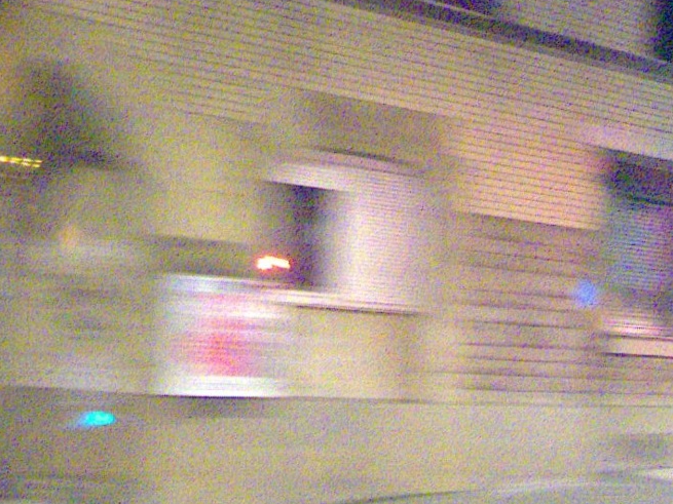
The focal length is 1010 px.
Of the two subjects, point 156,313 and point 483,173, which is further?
point 483,173

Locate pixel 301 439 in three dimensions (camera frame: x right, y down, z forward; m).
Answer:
(-0.33, 1.72, 9.55)

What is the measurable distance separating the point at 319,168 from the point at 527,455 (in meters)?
3.71

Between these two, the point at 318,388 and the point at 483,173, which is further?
the point at 483,173

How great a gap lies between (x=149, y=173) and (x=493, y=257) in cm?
373

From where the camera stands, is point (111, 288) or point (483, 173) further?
point (483, 173)

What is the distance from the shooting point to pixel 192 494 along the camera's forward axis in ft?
29.4

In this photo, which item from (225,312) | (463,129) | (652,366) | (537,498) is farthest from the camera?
(652,366)

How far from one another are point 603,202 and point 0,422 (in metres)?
7.17

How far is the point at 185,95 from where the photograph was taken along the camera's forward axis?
364 inches

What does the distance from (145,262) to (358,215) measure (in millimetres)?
2262

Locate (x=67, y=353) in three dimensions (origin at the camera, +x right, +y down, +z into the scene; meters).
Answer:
(-2.47, 0.91, 9.40)

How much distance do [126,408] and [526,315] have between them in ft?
14.4

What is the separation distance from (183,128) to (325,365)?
8.40 feet

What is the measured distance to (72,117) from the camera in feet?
30.2

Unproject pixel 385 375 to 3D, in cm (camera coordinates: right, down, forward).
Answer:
(50, 121, 1024)

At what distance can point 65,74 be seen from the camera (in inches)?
353

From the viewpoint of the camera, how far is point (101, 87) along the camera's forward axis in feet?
29.2

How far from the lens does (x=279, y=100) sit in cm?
969

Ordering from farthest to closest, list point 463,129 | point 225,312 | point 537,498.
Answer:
point 463,129
point 537,498
point 225,312

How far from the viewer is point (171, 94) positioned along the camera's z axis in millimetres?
9203

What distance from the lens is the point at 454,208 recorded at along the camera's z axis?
34.5 feet

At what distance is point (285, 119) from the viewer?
9690 millimetres
